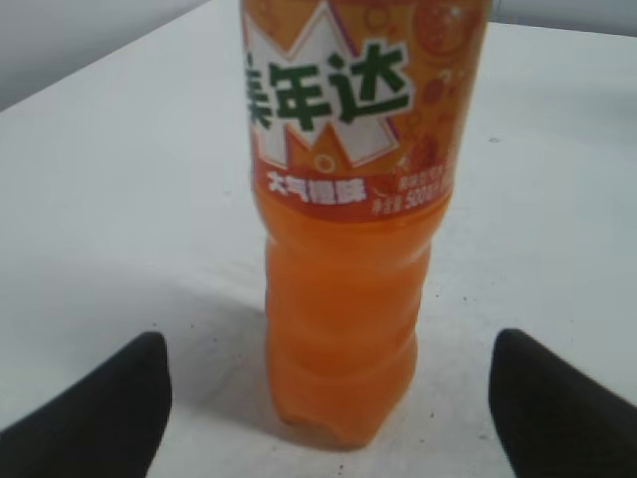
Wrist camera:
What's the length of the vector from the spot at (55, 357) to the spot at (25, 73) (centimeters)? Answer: 33.4
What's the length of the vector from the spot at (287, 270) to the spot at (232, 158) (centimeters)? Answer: 22.0
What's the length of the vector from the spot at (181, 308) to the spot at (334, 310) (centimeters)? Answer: 12.1
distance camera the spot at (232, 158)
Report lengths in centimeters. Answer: 35.4
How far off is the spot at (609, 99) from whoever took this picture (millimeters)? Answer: 439
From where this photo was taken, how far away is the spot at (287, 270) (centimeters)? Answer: 15.0
